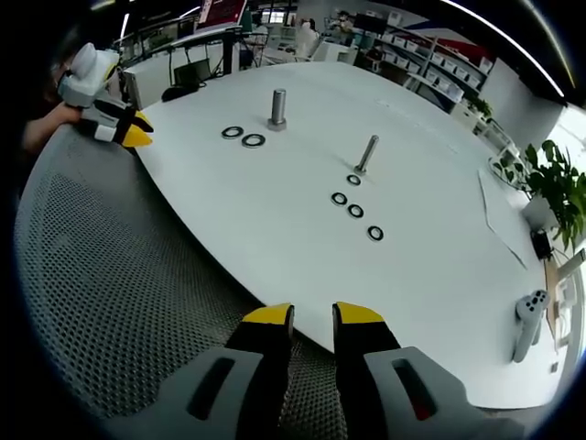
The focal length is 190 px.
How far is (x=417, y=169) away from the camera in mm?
302

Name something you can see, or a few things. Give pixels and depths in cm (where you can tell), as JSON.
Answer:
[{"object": "white table", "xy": [275, 229], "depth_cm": 19.1}, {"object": "large threaded stud", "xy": [277, 107], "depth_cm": 26.3}, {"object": "potted plant", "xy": [553, 188]}, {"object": "white controller", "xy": [526, 321]}, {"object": "thinner stud", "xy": [366, 155], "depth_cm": 23.4}]

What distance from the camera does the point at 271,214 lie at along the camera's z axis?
0.660ft

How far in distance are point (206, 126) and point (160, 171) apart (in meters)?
0.12

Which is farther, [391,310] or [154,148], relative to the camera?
[154,148]

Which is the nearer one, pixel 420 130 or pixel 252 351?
pixel 252 351

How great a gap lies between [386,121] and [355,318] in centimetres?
45.8

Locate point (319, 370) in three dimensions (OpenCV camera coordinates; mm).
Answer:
(13, 125, 124)

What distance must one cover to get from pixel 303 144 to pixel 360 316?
0.827 ft

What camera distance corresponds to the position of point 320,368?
12.6cm

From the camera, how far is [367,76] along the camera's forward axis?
2.370 feet

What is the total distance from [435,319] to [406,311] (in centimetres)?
4.6

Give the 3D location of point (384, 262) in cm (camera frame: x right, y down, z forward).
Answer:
(8.5, 4.6, 18.9)

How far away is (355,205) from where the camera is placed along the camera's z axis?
22.5 centimetres

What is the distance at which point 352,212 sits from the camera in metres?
0.22

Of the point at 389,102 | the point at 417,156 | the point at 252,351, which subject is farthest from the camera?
the point at 389,102

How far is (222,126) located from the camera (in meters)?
0.28

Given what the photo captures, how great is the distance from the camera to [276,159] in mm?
251
